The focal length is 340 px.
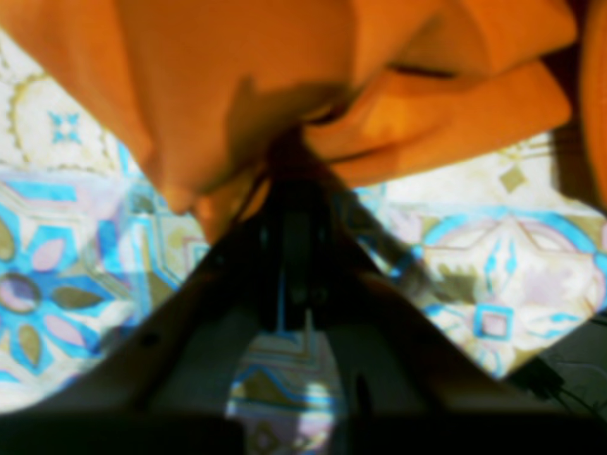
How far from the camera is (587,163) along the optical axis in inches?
3.99

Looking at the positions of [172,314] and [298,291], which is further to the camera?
[298,291]

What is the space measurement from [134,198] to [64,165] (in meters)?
0.023

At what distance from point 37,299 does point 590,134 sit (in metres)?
0.184

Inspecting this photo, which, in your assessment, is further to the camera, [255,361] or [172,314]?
[255,361]

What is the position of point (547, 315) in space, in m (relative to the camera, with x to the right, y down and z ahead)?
(0.082, 0.029, 0.115)

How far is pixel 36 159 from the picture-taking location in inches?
4.07

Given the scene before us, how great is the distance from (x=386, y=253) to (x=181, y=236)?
0.217ft

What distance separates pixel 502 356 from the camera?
12.0 cm

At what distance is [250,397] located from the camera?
12.8 cm

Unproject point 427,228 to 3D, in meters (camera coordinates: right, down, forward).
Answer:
(0.039, 0.000, 0.108)

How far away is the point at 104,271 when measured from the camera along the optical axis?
115 mm

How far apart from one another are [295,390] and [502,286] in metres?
0.080

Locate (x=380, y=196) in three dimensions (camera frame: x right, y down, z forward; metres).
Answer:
(0.023, -0.009, 0.104)

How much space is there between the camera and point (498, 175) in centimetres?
10.3

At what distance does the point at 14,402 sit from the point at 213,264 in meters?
0.124

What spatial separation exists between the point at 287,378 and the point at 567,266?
100 mm

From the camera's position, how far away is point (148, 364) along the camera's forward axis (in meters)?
0.058

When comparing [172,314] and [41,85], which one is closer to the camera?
[172,314]

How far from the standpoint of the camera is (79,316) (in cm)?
12.0

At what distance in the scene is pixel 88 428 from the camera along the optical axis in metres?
0.039
